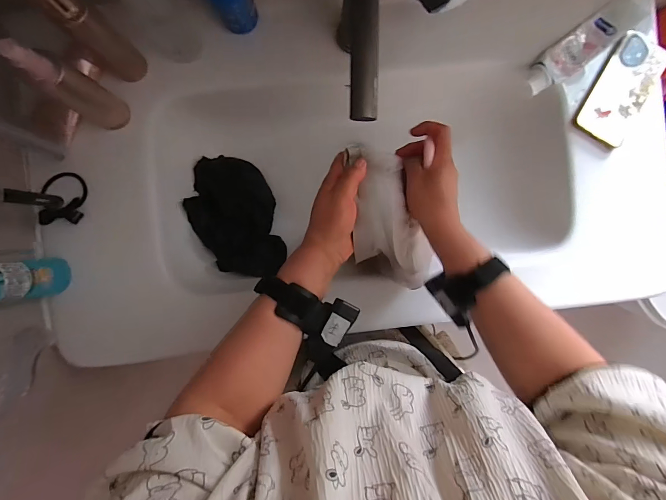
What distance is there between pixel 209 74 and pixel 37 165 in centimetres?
26.2

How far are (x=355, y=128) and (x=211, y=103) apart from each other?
232 mm

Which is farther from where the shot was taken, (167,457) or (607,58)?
(607,58)

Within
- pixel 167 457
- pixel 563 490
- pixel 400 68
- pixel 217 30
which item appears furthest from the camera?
pixel 400 68

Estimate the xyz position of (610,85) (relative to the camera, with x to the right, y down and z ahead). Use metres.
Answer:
(0.402, -0.239, 0.486)

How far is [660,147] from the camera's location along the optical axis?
50.0cm

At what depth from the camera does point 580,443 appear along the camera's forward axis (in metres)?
0.25

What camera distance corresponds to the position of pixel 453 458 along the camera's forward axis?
0.24 meters

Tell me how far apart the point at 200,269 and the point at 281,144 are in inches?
9.87

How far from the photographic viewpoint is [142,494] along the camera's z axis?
0.708ft

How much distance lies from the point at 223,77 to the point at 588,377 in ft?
1.86

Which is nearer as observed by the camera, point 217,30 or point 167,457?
point 167,457

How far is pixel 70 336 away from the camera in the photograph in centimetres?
48.9

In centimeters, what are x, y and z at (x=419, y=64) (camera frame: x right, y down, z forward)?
(13.3, -28.6, 52.2)

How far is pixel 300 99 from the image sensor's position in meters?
0.57

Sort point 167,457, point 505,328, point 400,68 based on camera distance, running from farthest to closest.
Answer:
point 400,68
point 505,328
point 167,457

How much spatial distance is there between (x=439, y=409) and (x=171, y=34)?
539 millimetres

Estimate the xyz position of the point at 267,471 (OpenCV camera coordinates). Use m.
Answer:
(-0.040, 0.136, 0.221)

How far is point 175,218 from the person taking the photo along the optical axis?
0.52 metres

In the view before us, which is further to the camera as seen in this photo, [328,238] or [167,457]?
[328,238]

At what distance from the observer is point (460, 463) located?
0.23 m

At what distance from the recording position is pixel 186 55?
1.571ft

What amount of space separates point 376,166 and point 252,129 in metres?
0.29
